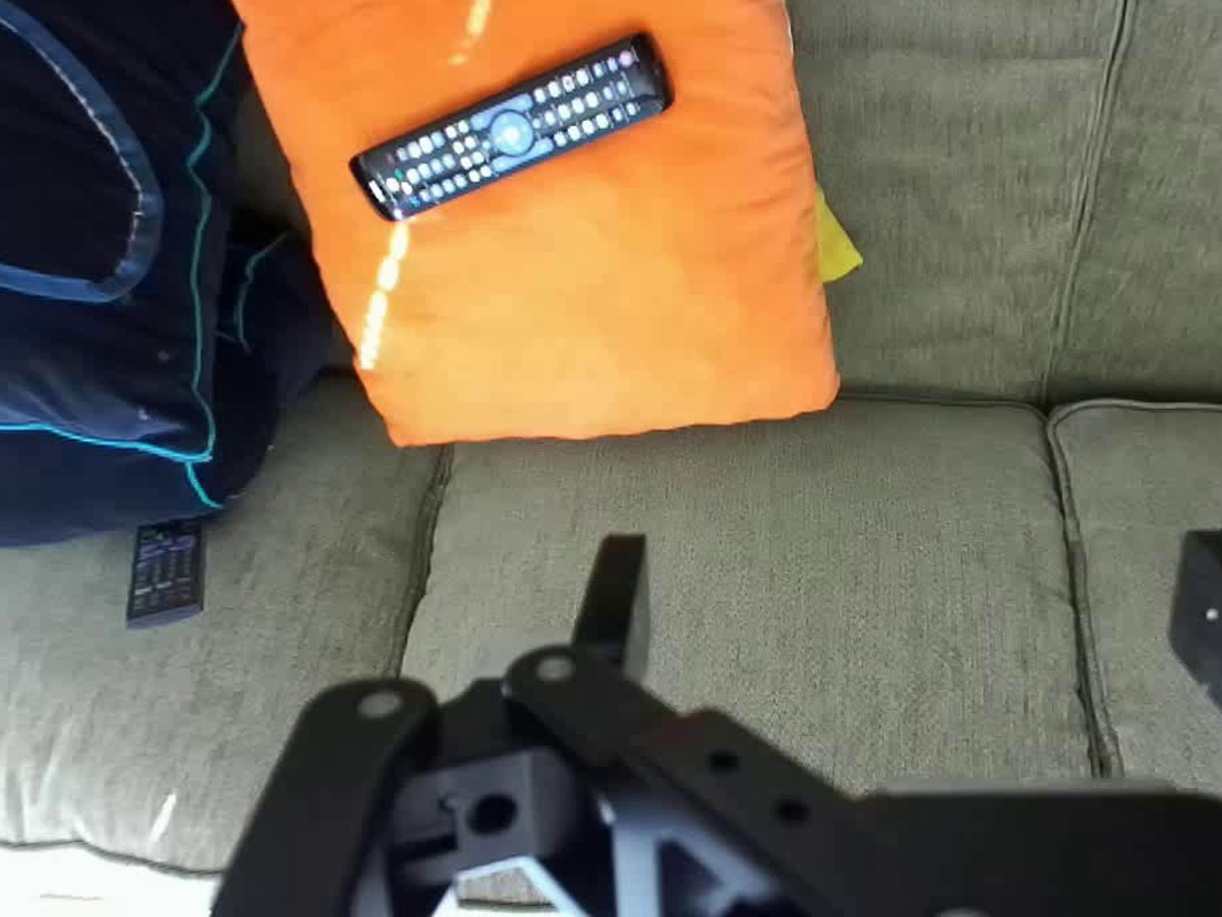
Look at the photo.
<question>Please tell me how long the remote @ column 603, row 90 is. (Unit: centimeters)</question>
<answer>21.0 cm</answer>
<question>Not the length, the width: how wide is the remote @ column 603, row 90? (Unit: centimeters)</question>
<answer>4.7 cm</answer>
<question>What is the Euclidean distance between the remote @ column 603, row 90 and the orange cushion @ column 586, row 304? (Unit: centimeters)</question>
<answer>15.0 cm</answer>
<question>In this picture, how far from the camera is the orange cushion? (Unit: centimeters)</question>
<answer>69.6 cm</answer>
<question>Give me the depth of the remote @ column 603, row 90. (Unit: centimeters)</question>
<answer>61.1 cm</answer>
